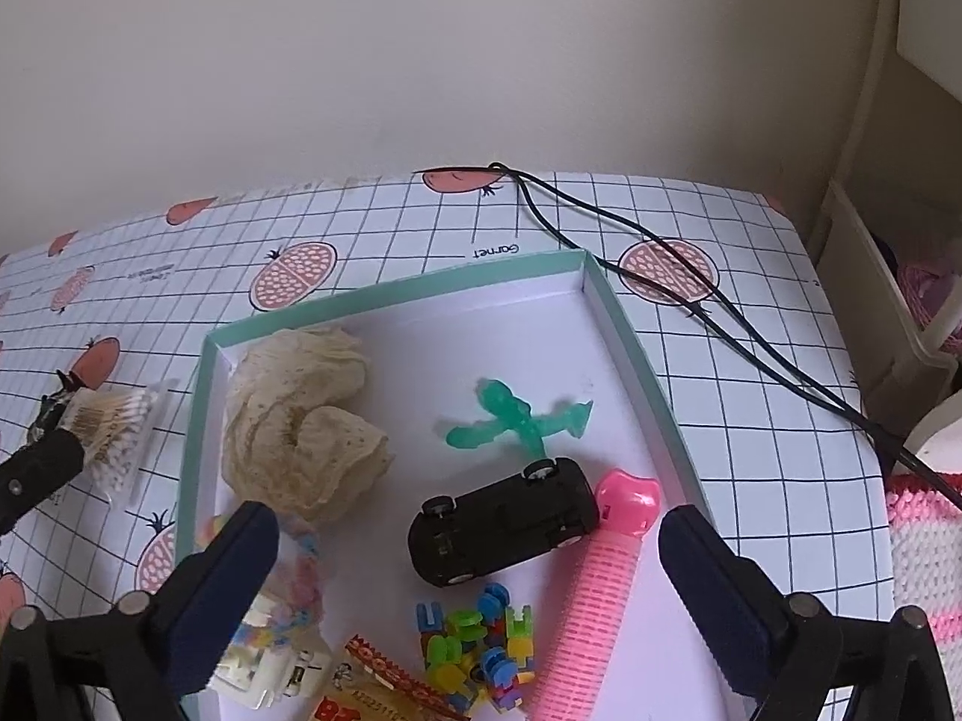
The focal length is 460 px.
Question: Which side of the black toy car, left or right from the camera's view, is farther from the snack packet seen at (374, 699) for a hand to reach in?
a) right
b) left
Answer: a

Question: If the gripper ignored the item closer to the image's top edge, which of the snack packet seen at (374, 699) or the black toy car would it pick?
a) the black toy car
b) the snack packet
Answer: b

Question: In a Ken Burns effect going from the snack packet seen at (374, 699) to the black toy car, does the view drift left or right?
a) left
b) right
Answer: b

Question: With y pointing up, when moving the mouse from the snack packet seen at (374, 699) to the green toy, is the vertical offset negative or positive?
a) positive
b) negative
Answer: a

